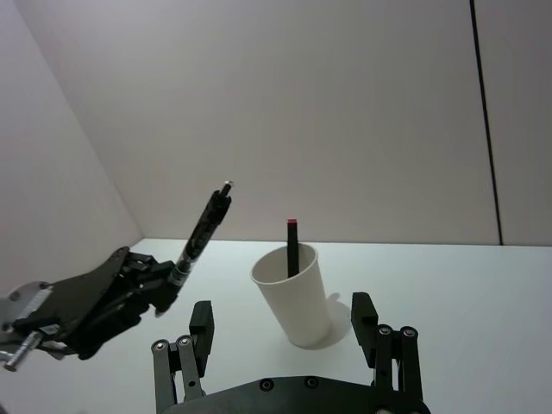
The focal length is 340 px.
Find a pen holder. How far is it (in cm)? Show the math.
Location: (296, 299)
Endpoints: (281, 248), (300, 346)
Size in pixels = sqrt((300 - 281)^2 + (346 - 248)^2) = 100 px
Real size: about 13.1 cm
Depth = focal length * real size / size in pixels = 340 * 13.1 / 100 = 44.5 cm
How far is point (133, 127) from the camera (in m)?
0.82
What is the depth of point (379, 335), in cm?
14.6
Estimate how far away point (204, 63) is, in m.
0.62
